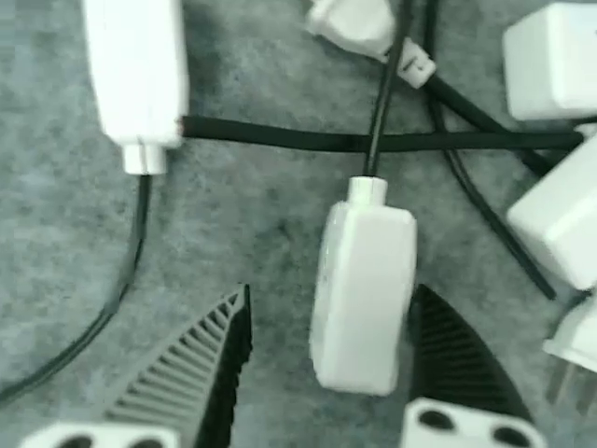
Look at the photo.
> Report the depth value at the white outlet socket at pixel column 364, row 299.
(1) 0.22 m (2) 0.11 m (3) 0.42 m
(2)
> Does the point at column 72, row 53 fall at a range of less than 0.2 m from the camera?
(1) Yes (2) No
(1)
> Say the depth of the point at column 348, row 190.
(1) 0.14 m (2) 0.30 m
(1)
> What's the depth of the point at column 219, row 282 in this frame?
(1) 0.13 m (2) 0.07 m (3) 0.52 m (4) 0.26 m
(1)
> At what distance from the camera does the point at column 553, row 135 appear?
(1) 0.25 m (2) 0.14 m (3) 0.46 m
(2)
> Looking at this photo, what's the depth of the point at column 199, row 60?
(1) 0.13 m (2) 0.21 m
(1)
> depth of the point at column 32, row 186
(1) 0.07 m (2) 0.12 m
(2)
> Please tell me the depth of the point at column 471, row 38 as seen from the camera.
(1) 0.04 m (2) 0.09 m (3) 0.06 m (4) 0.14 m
(4)
